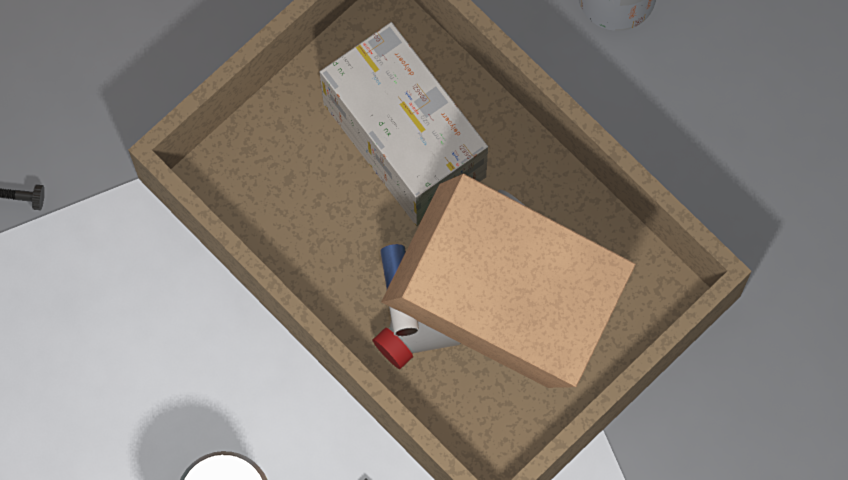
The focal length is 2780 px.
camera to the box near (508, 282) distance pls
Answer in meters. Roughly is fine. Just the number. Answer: 1.9
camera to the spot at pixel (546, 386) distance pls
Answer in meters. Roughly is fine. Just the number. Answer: 2.0
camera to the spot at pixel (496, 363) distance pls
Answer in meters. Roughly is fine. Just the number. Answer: 2.1
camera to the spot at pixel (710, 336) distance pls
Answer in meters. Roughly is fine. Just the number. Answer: 2.1
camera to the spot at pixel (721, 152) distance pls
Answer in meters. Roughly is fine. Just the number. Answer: 2.1
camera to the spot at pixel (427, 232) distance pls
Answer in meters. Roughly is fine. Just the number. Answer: 1.9
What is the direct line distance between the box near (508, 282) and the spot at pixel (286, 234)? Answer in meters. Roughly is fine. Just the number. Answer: 0.2
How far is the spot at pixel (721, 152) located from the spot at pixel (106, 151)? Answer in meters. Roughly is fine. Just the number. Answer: 0.5
